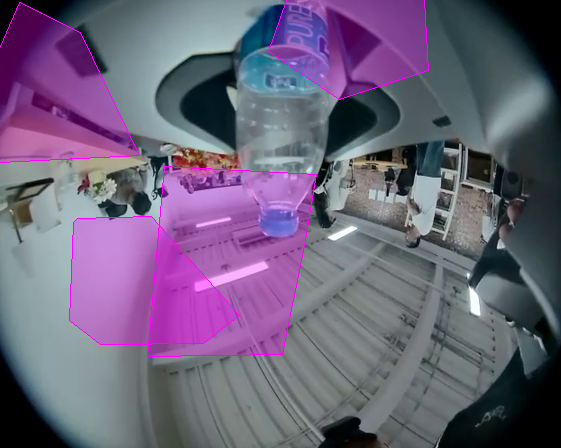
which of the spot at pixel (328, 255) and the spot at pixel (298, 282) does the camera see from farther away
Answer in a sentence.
I'd go with the spot at pixel (328, 255).
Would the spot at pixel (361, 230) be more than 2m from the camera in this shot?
yes
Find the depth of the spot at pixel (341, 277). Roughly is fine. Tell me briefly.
Roughly 2.4m from the viewpoint.
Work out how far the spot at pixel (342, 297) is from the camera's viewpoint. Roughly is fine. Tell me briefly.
Close to 2.3m.
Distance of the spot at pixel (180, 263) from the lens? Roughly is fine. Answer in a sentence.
Its depth is about 3.4m.
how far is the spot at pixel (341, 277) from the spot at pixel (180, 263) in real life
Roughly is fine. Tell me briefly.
About 4.2m.
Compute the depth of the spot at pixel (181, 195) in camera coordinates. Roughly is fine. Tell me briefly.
Depth: 4.3m.
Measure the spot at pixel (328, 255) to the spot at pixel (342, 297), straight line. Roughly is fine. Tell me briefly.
Straight line: 1.4m.
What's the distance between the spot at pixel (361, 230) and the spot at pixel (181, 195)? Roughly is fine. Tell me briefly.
Around 6.3m.
